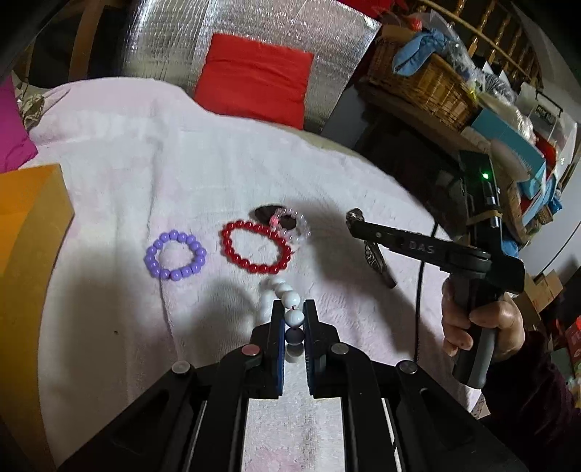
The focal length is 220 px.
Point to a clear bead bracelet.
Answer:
[296, 230]

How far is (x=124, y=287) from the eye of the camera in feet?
0.466

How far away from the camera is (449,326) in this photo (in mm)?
164

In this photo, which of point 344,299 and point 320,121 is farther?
point 320,121

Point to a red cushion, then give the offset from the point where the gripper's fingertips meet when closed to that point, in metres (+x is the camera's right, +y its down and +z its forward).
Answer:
(254, 78), offset (-0.119, -0.608, 0.448)

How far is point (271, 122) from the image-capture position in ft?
2.108

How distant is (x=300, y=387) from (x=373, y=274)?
16.7 cm

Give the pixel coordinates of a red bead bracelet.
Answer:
[256, 247]

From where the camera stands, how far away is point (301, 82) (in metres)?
0.667

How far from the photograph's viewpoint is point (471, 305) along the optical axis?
144mm

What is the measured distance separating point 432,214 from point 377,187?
1.596ft

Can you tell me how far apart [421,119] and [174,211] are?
0.721 m

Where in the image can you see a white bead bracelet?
(291,296)

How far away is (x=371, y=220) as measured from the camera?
35.0cm

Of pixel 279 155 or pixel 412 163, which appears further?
pixel 412 163

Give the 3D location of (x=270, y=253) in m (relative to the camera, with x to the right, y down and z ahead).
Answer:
(-0.019, 0.004, 0.218)

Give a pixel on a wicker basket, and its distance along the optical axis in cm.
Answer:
(421, 83), 46.5 cm

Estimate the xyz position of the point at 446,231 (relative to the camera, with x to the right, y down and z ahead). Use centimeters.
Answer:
(61.2, -6.9, 71.6)

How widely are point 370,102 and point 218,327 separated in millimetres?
1026

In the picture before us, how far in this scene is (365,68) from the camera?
0.686 m

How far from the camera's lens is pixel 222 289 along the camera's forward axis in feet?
0.577

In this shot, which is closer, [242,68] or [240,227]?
[240,227]

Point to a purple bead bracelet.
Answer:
[175,260]
